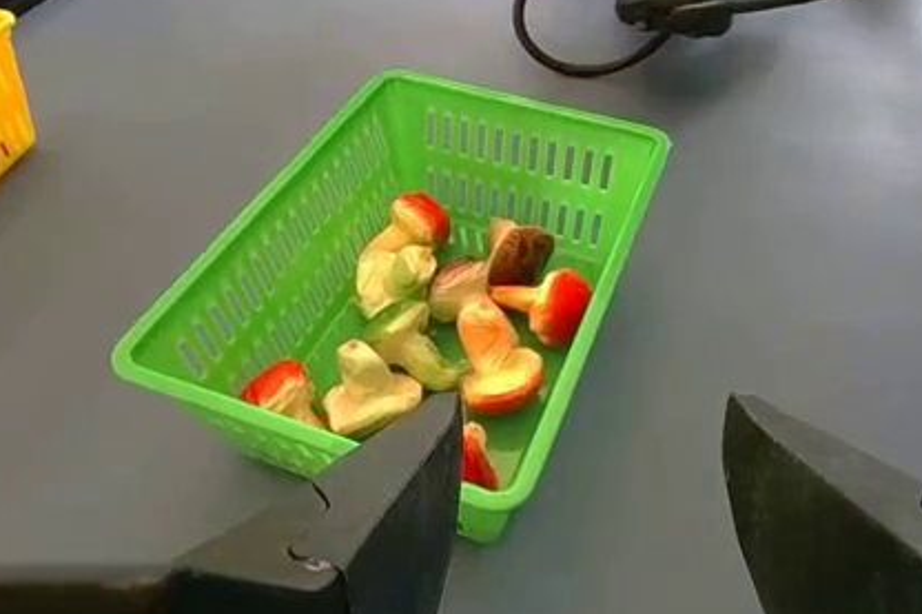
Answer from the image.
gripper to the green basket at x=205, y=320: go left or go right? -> left
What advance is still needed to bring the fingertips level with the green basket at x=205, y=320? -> roughly 9.3 cm
